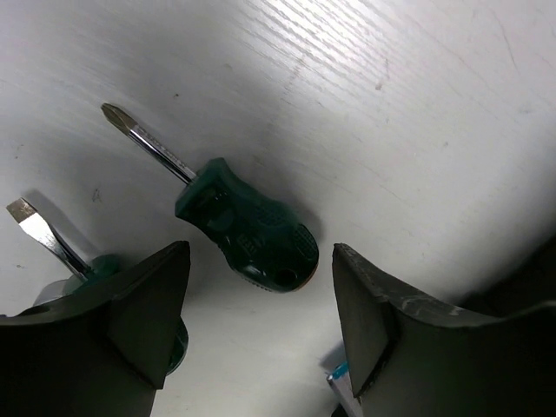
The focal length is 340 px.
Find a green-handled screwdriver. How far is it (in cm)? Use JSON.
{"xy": [265, 243], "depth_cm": 12.7}
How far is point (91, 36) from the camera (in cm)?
10.9
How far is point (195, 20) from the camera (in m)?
0.11
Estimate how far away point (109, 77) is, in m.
0.12
